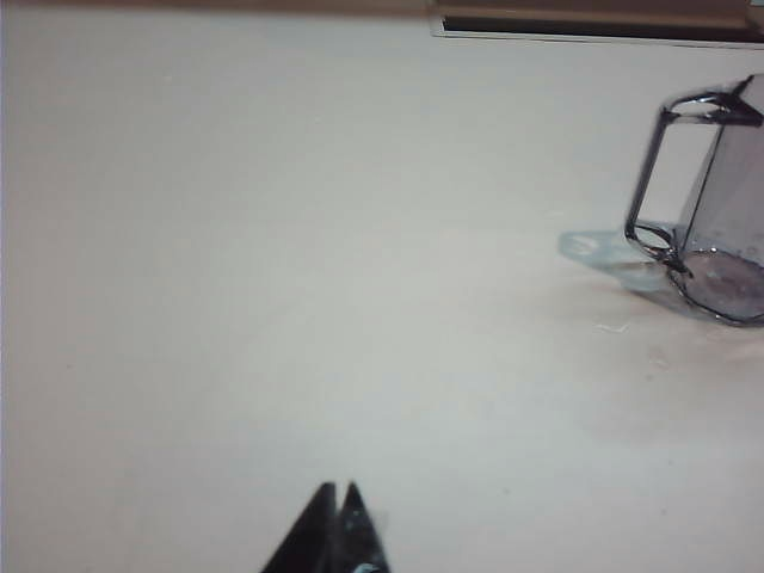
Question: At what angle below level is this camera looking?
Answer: 43°

